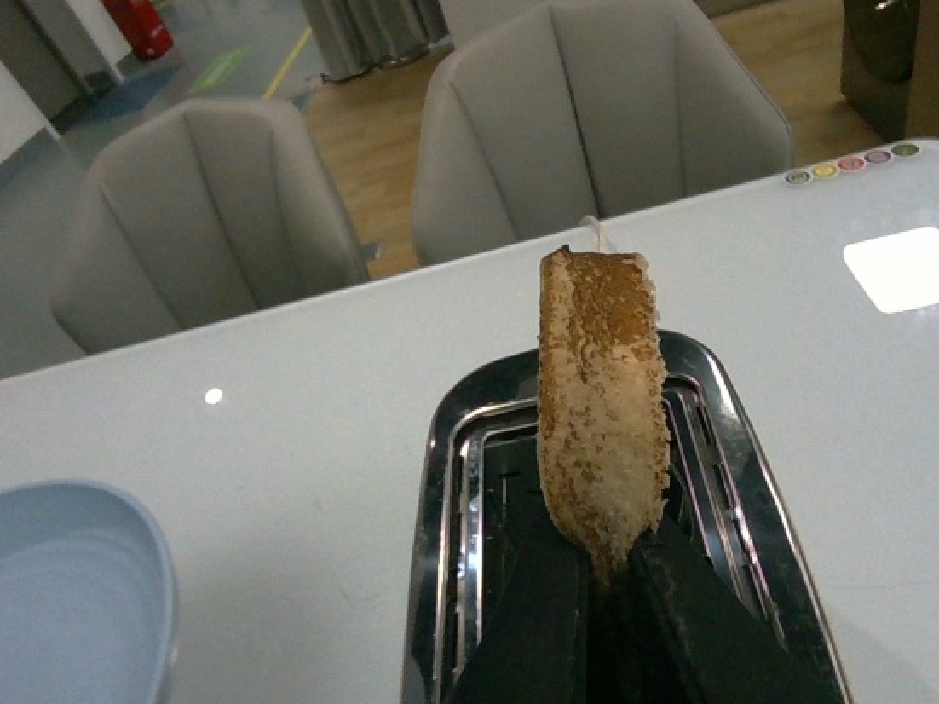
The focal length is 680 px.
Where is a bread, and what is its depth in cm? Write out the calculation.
Location: (602, 440)
Opposite edges: (603, 254), (603, 582)
Apparent span = 582 - 254 = 328 px
Real span ≈ 4.5 cm
Depth = focal length × real span / apparent span = 680 × 4.5 / 328 = 9.3 cm
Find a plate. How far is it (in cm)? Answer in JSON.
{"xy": [69, 587], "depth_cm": 25.8}
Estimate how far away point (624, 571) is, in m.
0.081
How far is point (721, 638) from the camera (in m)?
0.066
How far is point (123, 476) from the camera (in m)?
0.655
